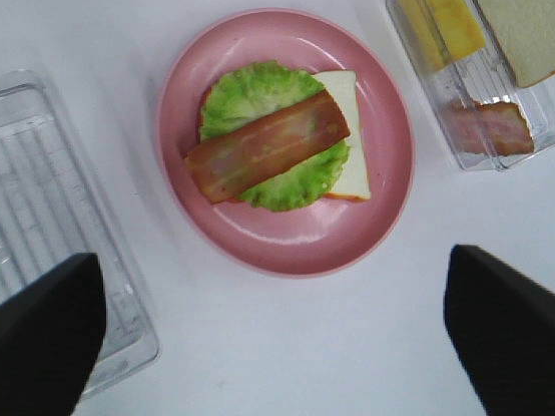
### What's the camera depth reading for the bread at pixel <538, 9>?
44 cm

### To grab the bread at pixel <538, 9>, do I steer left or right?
right

